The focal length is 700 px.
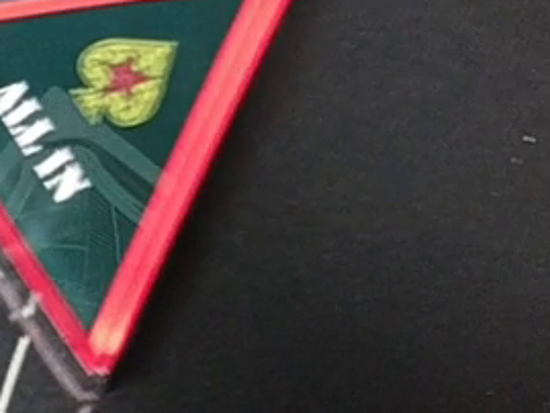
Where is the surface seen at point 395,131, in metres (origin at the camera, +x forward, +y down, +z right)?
(0.095, -0.010, 0.017)

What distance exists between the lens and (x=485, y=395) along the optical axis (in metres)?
0.10

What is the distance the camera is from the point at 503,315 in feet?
0.32

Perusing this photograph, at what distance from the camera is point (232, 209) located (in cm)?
9.6

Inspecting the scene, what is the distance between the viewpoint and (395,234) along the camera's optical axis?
9.6cm

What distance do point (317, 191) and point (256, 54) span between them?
20mm

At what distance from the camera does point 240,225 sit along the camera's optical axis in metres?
0.10

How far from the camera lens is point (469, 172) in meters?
0.10

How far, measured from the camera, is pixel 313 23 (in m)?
0.10

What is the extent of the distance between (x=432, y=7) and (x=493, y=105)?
16 millimetres

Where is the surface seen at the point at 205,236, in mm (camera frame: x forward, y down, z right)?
(96, 4, -10)

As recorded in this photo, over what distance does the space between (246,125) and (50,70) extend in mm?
28

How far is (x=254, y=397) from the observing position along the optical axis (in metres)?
0.10

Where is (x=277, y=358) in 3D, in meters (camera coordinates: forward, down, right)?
(0.097, 0.021, 0.000)

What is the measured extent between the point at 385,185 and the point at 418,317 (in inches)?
0.76

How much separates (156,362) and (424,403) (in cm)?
3.9

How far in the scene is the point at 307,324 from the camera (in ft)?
0.32
